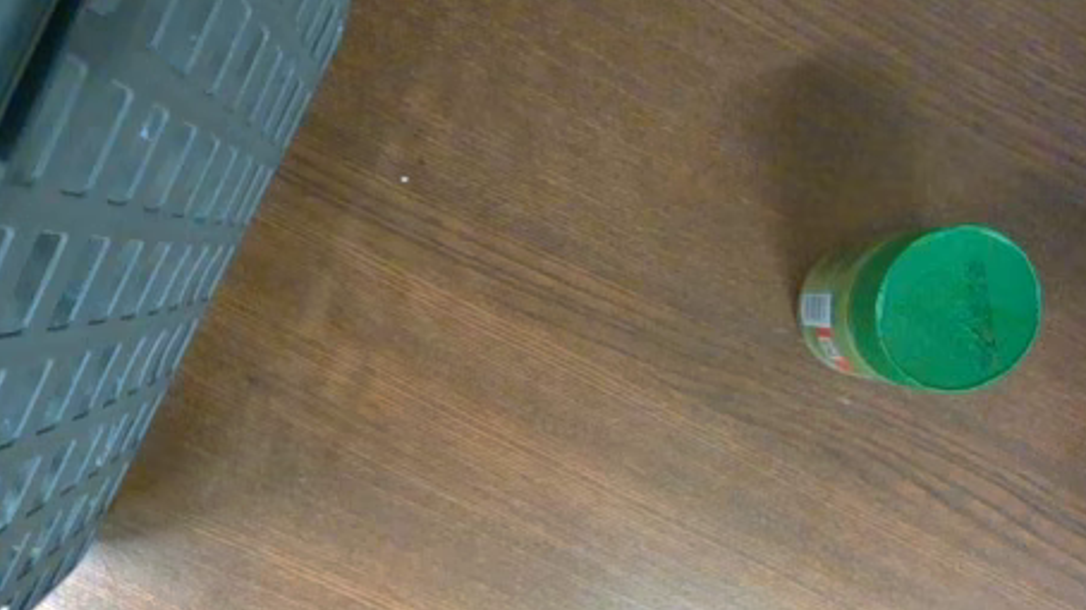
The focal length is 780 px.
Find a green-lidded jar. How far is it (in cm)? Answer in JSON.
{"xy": [924, 305], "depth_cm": 30.4}
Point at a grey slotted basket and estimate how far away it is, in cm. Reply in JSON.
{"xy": [29, 281], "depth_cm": 18.3}
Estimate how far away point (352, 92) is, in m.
0.379
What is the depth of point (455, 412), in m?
0.396
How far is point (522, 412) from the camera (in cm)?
39.6
